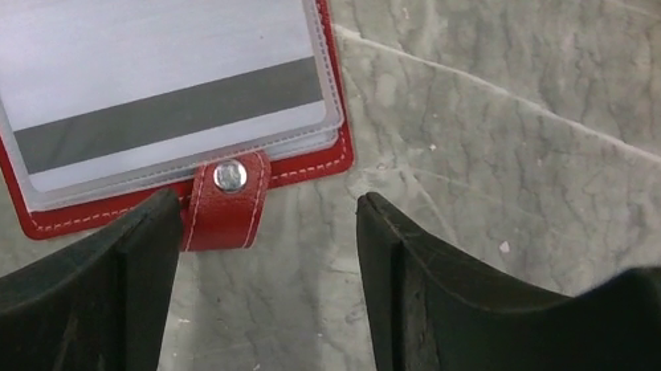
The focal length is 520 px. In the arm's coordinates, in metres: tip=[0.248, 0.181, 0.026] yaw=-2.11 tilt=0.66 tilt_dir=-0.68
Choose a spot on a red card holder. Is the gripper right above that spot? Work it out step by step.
Red card holder: at (41, 225)
Where the gripper would land: (274, 186)
Gap right in the image ≈ -0.070 m
Gap up in the image ≈ -0.012 m
Image right, in the arm's axes = (cos(yaw), sin(yaw)) = (cos(-2.11), sin(-2.11)) = (-0.513, -0.858)
Image up, in the arm's axes = (-sin(yaw), cos(yaw)) = (0.858, -0.513)
Move = gap right × image right + gap up × image up = -0.070 × (-0.513, -0.858) + (-0.012) × (0.858, -0.513) = (0.026, 0.066) m
New position = tip + move = (0.248, 0.181) + (0.026, 0.066) = (0.274, 0.247) m
Length of the move = √(0.026² + 0.066²) = 0.071 m
Lined up (within 0.02 m)? 0.071 ≥ 0.02, so no
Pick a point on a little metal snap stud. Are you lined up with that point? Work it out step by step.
Little metal snap stud: at (229, 174)
Where the gripper would land: (274, 186)
Gap right in the image ≈ -0.014 m
Gap up in the image ≈ 0.006 m
Image right, in the arm's axes = (cos(yaw), sin(yaw)) = (cos(-2.11), sin(-2.11)) = (-0.513, -0.858)
Image up, in the arm's axes = (-sin(yaw), cos(yaw)) = (0.858, -0.513)
Move = gap right × image right + gap up × image up = -0.014 × (-0.513, -0.858) + 0.006 × (0.858, -0.513) = (0.012, 0.009) m
New position = tip + move = (0.248, 0.181) + (0.012, 0.009) = (0.260, 0.190) m
Length of the move = √(0.012² + 0.009²) = 0.015 m
Lined up (within 0.02 m)? 0.015 < 0.02, so yes
